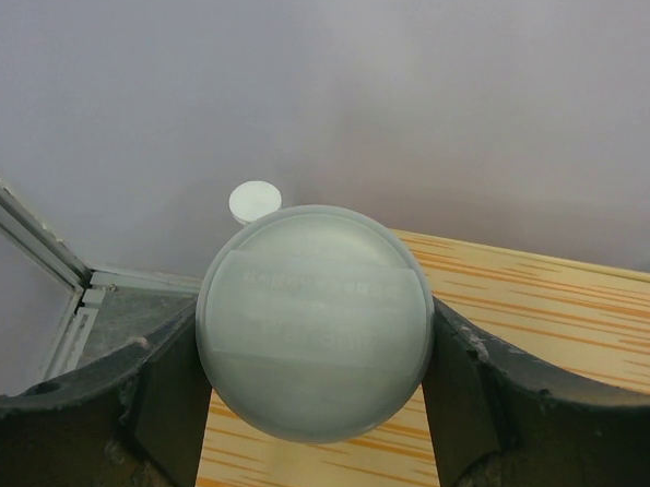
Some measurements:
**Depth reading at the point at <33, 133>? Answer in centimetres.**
39.8 centimeters

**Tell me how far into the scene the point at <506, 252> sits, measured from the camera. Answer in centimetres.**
28.1 centimeters

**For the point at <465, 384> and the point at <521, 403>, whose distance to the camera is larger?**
the point at <465, 384>

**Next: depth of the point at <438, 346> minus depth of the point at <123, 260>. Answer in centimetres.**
-49.7 centimeters

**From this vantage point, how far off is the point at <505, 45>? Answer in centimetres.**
26.2 centimeters

